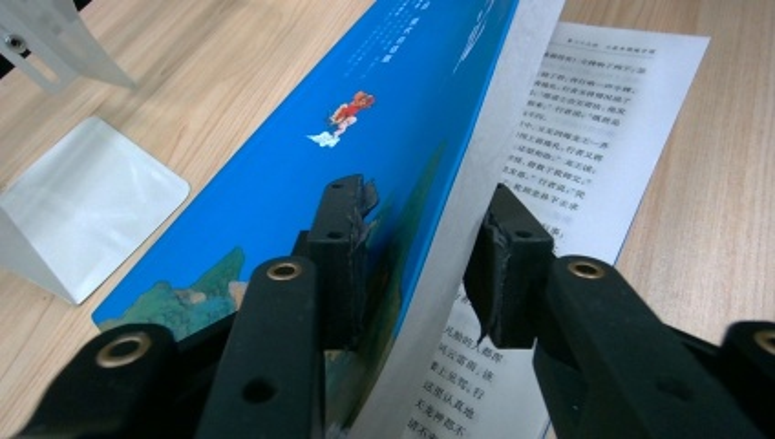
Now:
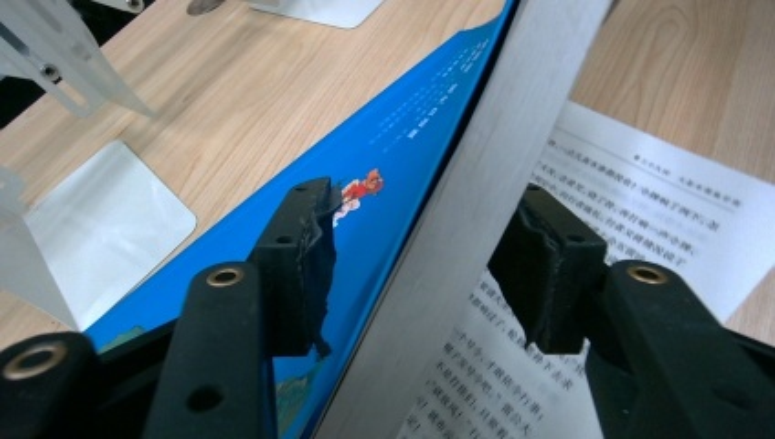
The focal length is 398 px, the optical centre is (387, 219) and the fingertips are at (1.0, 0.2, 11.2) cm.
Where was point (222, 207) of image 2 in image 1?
[215, 172]
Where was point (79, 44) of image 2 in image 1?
[47, 14]
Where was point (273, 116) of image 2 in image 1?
[258, 83]
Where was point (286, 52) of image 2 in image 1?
[265, 20]
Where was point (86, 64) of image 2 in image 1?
[56, 37]
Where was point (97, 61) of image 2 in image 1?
[68, 33]
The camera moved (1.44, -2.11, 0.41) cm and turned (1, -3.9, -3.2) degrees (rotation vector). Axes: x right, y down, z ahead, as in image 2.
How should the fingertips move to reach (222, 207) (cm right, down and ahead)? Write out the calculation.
In image 1: (215, 172)
Lens distortion: small
With the camera's turn undone = (215, 172) rotated by (-1, 3.9, 3.2) degrees = (249, 172)
Disparity in y = 172 - 207 = -35 px
Pixels from centre = 172 - 219 = -47 px
Depth = (focal length · move down - pixels from centre · move ahead) / disparity = (398 · (-2.11) - (-47) · 0.41) / (-35) = (-839.78 - (-19.27)) / (-35) = -820.51 / (-35) = 23.4 cm
Right of the camera = (x - centre x) · depth / focal length = (222 - 387) · 23.4 / 398 = -9.7 cm
Down from the camera = (y - centre y) · depth / focal length = (207 - 219) · 23.4 / 398 = -0.7 cm
From the fingertips = (right, down, depth) - fingertips = (-9.7, -0.7, 23.4) - (1.0, 0.2, 11.2) = (-10.7, -0.9, 12.2) cm
If I closed now, would that point be between the fingertips? no
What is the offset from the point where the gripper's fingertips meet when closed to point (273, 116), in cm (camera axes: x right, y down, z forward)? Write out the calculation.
In image 1: (258, 83)
Lens distortion: small
With the camera's turn undone = (258, 83) rotated by (-1, 3.9, 3.2) degrees = (295, 87)
Disparity in y = 87 - 116 = -29 px
Pixels from centre = 87 - 219 = -132 px
Depth = (focal length · move down - pixels from centre · move ahead) / disparity = (398 · (-2.11) - (-132) · 0.41) / (-29) = (-839.78 - (-54.12)) / (-29) = -785.66 / (-29) = 27.1 cm
Right of the camera = (x - centre x) · depth / focal length = (273 - 387) · 27.1 / 398 = -7.8 cm
Down from the camera = (y - centre y) · depth / focal length = (116 - 219) · 27.1 / 398 = -7.0 cm
From the fingertips = (right, down, depth) - fingertips = (-7.8, -7.0, 27.1) - (1.0, 0.2, 11.2) = (-8.8, -7.2, 15.9) cm
If I closed now, would that point be between the fingertips? no
